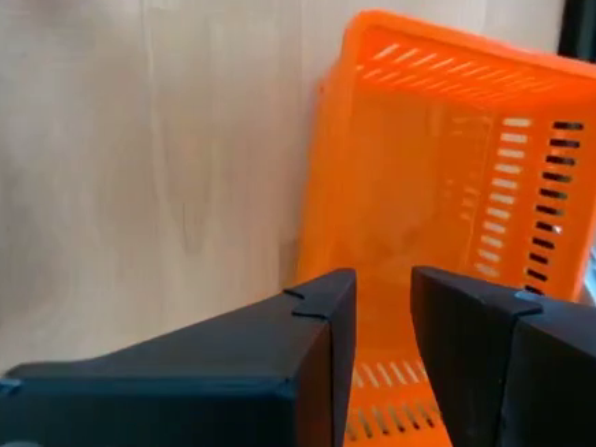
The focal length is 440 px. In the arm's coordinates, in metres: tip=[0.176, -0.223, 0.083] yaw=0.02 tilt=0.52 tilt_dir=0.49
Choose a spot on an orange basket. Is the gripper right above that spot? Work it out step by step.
Orange basket: at (470, 168)
Where the gripper would land: (263, 234)
Error right in the image ≈ 0.108 m
Error up in the image ≈ 0.027 m
Image right, in the arm's axes = (cos(yaw), sin(yaw)) = (cos(0.02), sin(0.02)) = (1.000, 0.020)
Image up, in the arm's axes = (-sin(yaw), cos(yaw)) = (-0.020, 1.000)
Move = error right × image right + error up × image up = 0.108 × (1.000, 0.020) + 0.027 × (-0.020, 1.000) = (0.107, 0.029) m
New position = tip + move = (0.176, -0.223) + (0.107, 0.029) = (0.283, -0.194) m
Length of the move = √(0.107² + 0.029²) = 0.111 m
Lined up (within 0.02 m)? 0.111 ≥ 0.02, so no
